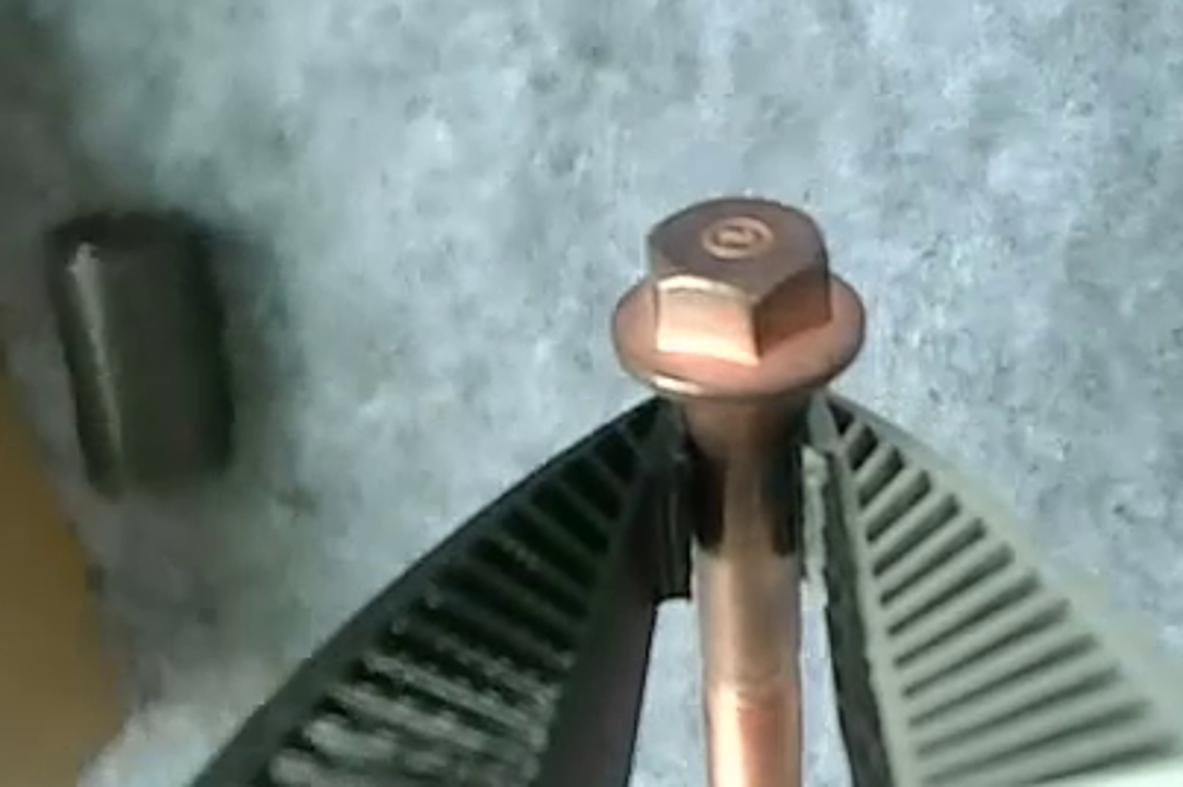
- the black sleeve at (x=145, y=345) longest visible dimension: 1.4 inches.
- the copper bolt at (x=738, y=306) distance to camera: 4.1 inches.
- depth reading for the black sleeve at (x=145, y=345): 6.4 inches.
